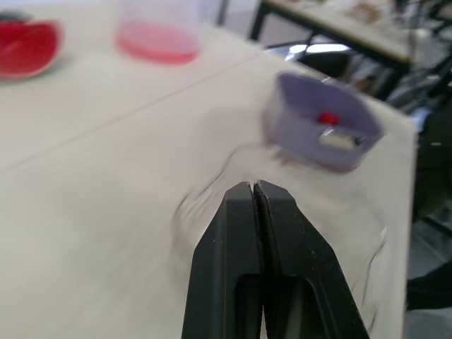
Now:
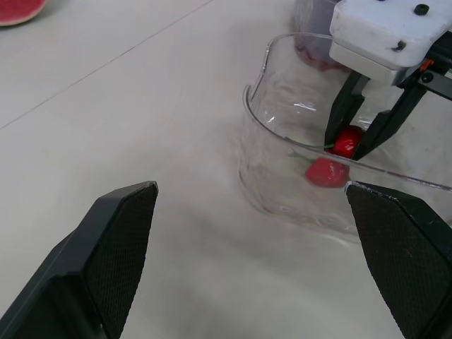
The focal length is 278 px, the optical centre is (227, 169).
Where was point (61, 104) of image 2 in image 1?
[45, 163]
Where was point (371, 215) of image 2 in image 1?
on the gripper
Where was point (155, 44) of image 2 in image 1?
[144, 116]
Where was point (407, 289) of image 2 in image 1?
on the gripper
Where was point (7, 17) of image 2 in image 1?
[15, 71]
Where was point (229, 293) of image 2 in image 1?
out of view
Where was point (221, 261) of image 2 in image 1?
out of view
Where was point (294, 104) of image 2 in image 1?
hidden
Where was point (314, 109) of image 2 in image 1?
hidden
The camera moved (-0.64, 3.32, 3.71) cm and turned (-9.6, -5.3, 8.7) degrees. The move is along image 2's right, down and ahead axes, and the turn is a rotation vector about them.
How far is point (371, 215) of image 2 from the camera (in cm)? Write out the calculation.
In image 1: it moves with the camera, so can't triangulate
Estimated depth ≈ 8.5 cm
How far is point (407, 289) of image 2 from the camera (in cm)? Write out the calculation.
In image 1: it moves with the camera, so can't triangulate
Estimated depth ≈ 6.7 cm
